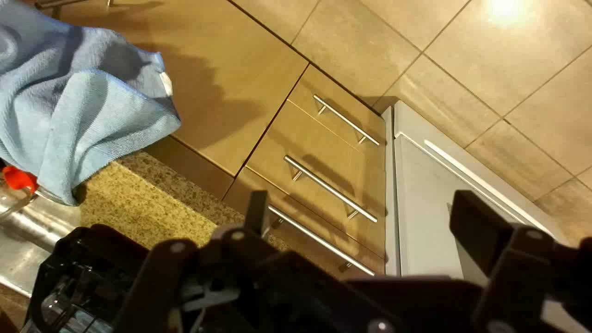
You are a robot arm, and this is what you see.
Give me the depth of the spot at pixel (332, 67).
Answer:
1.155 m or so.
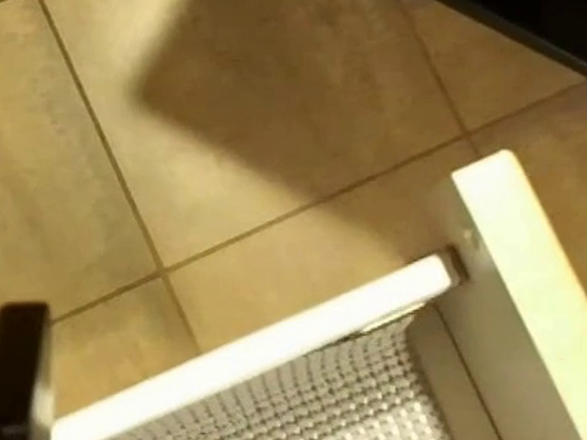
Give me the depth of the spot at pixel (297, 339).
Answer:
0.323 m or so.
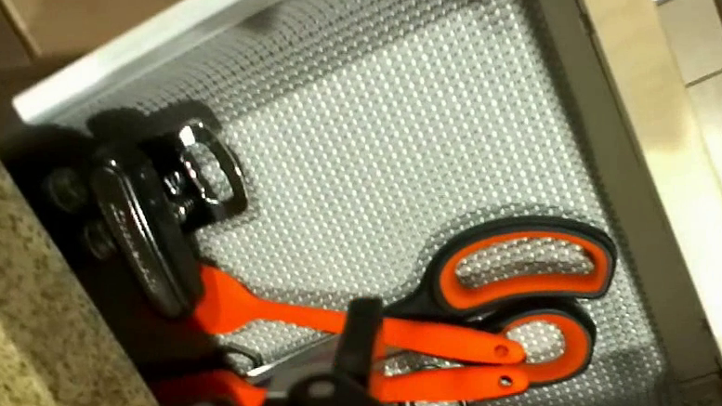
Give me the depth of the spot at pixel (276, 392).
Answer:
0.368 m or so.
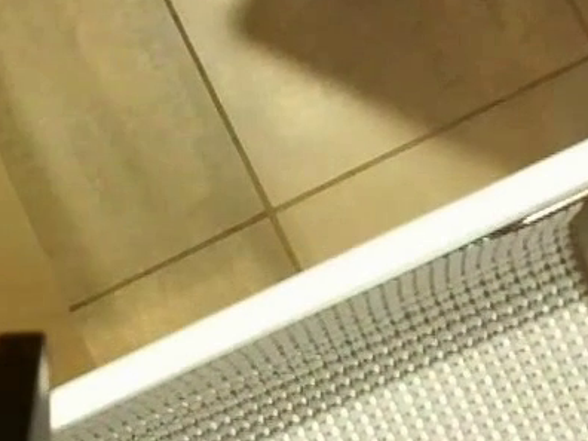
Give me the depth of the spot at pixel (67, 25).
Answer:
1.144 m or so.
